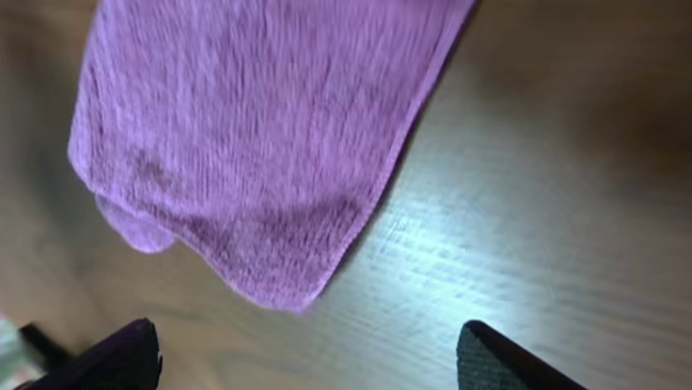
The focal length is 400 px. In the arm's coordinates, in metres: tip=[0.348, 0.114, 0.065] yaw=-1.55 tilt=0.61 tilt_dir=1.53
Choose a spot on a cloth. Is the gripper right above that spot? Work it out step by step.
Cloth: pixel (255, 83)
Going straight down, the gripper lands at: (419, 233)
Gap right in the image ≈ -0.073 m
Gap up in the image ≈ 0.052 m
Image right, in the arm's axes = (cos(yaw), sin(yaw)) = (cos(-1.55), sin(-1.55)) = (0.021, -1.000)
Image up, in the arm's axes = (-sin(yaw), cos(yaw)) = (1.000, 0.021)
Move = gap right · image right + gap up · image up = -0.073 · (0.021, -1.000) + 0.052 · (1.000, 0.021) = (0.050, 0.074) m
New position = tip + move = (0.348, 0.114) + (0.050, 0.074) = (0.398, 0.188) m
Distance to move = √(0.050² + 0.074²) = 0.089 m
Lined up (within 0.02 m)? 0.089 ≥ 0.02, so no
